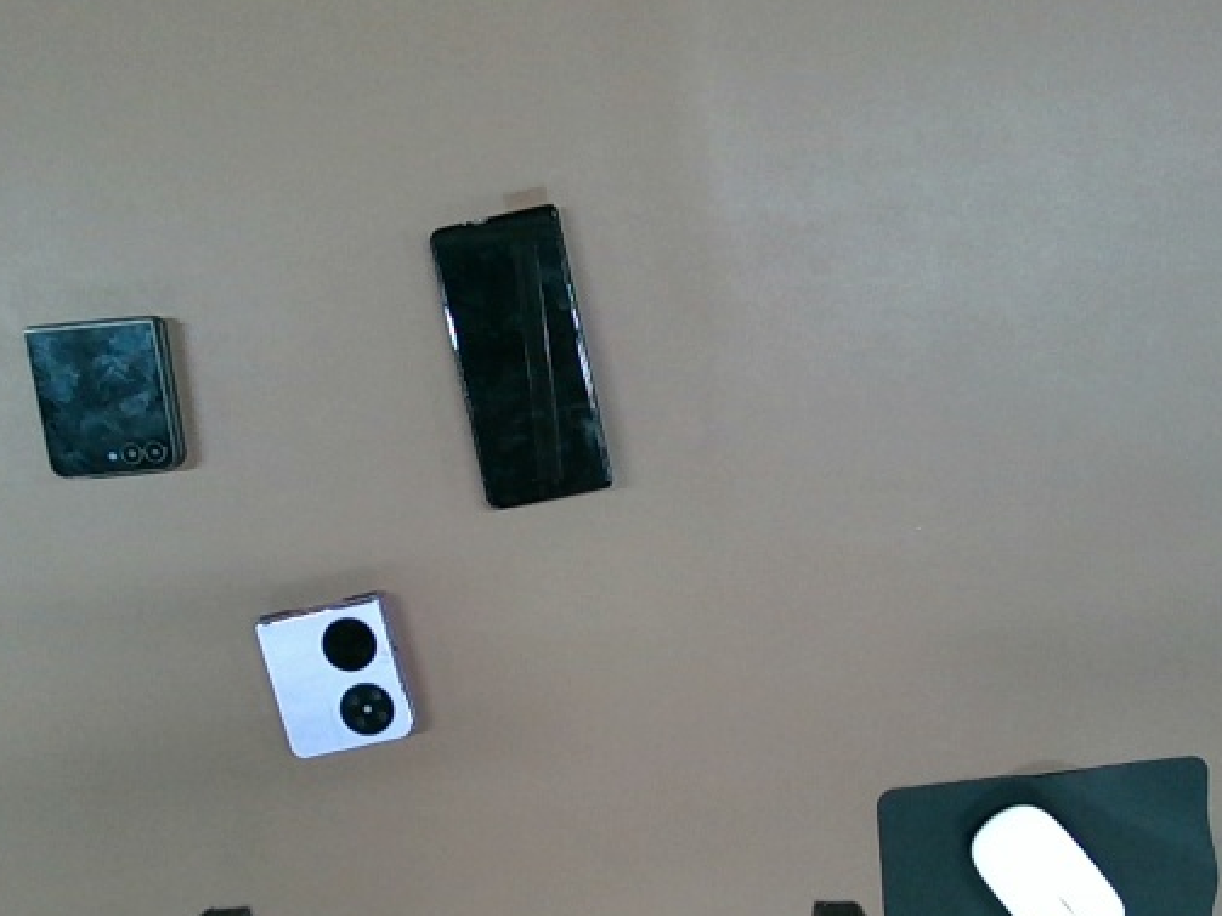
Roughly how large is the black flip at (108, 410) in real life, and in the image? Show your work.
Actual size: about 8.3 cm
Endpoints: (95, 322), (118, 473)
Size in pixels = sqrt((118 - 95)^2 + (473 - 322)^2) = 153 px
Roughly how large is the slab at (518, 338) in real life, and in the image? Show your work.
Actual size: about 15.6 cm
Endpoints: (491, 216), (553, 498)
Size in pixels = sqrt((553 - 491)^2 + (498 - 216)^2) = 289 px
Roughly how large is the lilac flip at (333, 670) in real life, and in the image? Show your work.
Actual size: about 8.5 cm
Endpoints: (318, 611), (355, 749)
Size in pixels = sqrt((355 - 318)^2 + (749 - 611)^2) = 143 px
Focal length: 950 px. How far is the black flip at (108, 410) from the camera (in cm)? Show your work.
Depth = focal length * actual size / size in pixels = 950 * 8.3 / 153 = 51.5 cm
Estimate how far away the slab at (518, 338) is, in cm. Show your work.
Depth = focal length * actual size / size in pixels = 950 * 15.6 / 289 = 51.3 cm
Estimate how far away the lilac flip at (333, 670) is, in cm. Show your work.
Depth = focal length * actual size / size in pixels = 950 * 8.5 / 143 = 56.5 cm
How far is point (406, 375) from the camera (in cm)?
52.9
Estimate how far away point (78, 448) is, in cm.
52.2
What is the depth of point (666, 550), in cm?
54.8
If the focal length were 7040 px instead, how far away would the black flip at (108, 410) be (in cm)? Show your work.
Depth = focal length * actual size / size in pixels = 7040 * 8.3 / 153 = 381.9 cm
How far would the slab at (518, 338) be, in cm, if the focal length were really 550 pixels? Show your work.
Depth = focal length * actual size / size in pixels = 550 * 15.6 / 289 = 29.7 cm
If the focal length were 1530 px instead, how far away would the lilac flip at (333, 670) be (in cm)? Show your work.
Depth = focal length * actual size / size in pixels = 1530 * 8.5 / 143 = 90.9 cm
